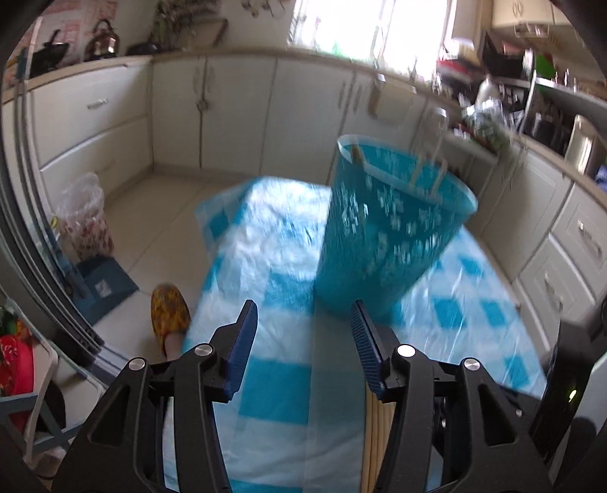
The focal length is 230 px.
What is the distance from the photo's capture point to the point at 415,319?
0.25m

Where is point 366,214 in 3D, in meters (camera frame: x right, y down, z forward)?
(0.044, -0.022, 0.157)

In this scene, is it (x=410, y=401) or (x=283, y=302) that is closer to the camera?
(x=410, y=401)

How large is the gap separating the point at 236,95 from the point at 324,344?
1160mm

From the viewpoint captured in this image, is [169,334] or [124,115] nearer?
[169,334]

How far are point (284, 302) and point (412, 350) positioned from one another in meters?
0.17

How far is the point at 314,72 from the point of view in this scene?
845 millimetres

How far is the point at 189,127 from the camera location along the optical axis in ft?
3.46

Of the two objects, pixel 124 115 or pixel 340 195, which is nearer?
pixel 340 195

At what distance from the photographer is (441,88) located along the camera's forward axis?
91.3 cm

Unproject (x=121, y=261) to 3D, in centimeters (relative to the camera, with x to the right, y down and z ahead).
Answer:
(-70.1, 5.9, 70.6)

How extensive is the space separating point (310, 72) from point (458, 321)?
1086mm

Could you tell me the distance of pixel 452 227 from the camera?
0.14 meters

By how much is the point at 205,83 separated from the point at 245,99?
0.25 metres

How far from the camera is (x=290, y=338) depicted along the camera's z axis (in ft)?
0.67

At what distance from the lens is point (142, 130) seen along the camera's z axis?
0.99 meters

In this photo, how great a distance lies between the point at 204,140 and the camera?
43.44 inches

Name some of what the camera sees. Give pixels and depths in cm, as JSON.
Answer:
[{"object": "slipper", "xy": [170, 314], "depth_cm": 52.2}, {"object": "teal perforated basket", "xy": [390, 231], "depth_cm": 15.2}, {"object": "chopsticks", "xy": [376, 436], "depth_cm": 13.7}]
